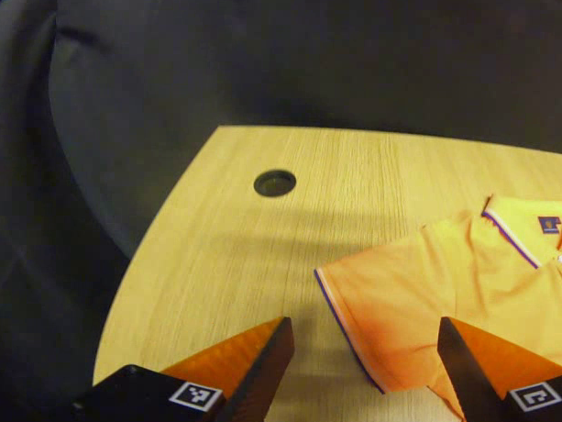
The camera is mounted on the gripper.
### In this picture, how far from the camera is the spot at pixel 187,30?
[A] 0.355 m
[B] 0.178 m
A

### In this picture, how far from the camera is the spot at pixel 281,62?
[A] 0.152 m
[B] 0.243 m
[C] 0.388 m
C

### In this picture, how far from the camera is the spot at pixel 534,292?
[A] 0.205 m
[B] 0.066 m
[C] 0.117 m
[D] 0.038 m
A

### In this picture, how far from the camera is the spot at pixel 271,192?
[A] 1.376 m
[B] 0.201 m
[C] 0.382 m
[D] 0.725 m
C

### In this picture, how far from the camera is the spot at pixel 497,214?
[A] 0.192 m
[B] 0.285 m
B

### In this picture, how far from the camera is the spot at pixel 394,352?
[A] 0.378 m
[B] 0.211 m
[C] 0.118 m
B

